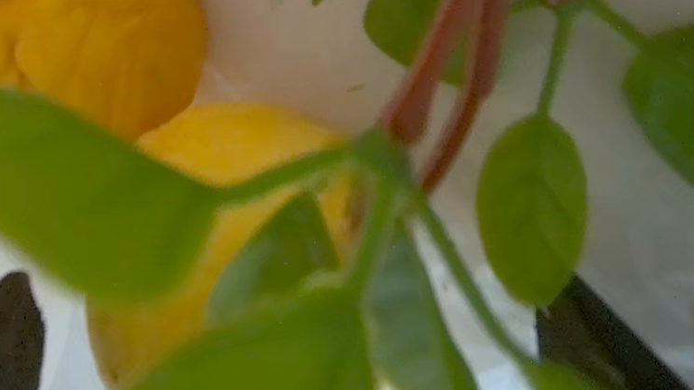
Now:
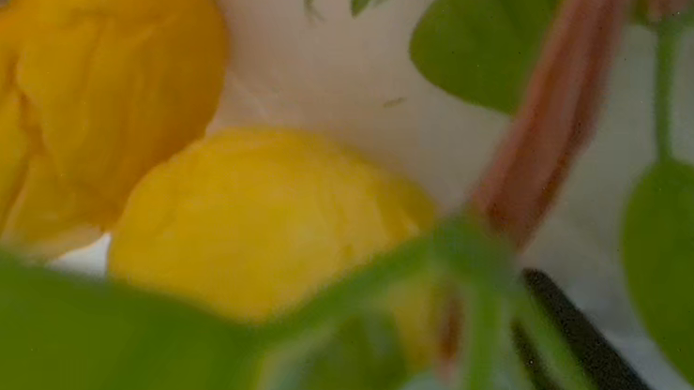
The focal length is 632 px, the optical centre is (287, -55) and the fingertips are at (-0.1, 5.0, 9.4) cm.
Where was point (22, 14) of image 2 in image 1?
[23, 1]
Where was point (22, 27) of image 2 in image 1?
[22, 13]
